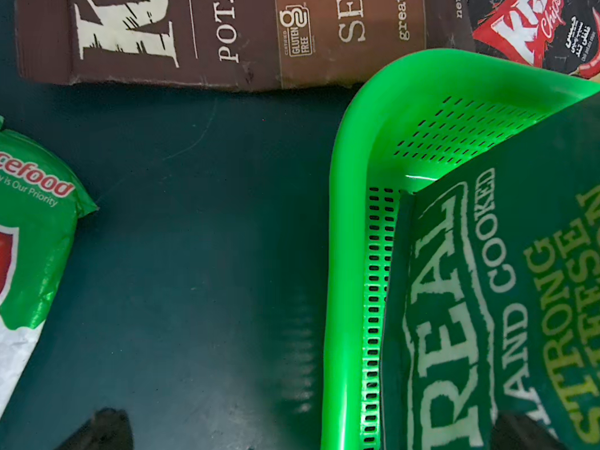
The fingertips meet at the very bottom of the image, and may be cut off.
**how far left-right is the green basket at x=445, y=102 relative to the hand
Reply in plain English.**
The left/right displacement of the green basket relative to the tool tip is 7.3 cm right.

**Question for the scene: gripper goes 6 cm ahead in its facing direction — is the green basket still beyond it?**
yes

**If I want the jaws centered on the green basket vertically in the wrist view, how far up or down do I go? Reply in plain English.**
The up/down offset of the green basket from the tool axis, in the end effector's frame, is 4.6 cm up.

